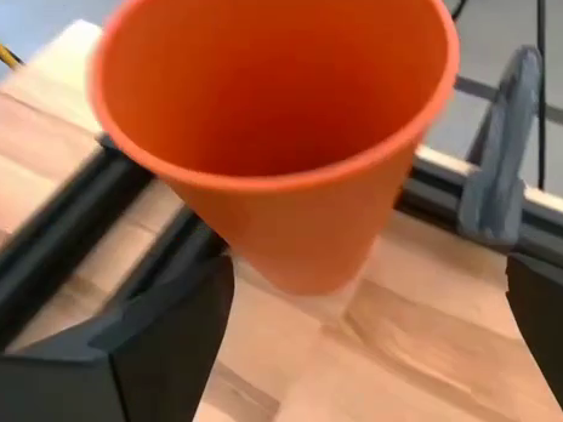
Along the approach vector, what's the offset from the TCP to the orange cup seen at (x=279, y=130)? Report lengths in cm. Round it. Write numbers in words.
Five centimetres
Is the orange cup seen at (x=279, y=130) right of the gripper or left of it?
Left
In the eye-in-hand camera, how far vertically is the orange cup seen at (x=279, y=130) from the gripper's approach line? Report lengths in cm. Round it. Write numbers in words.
Three centimetres up
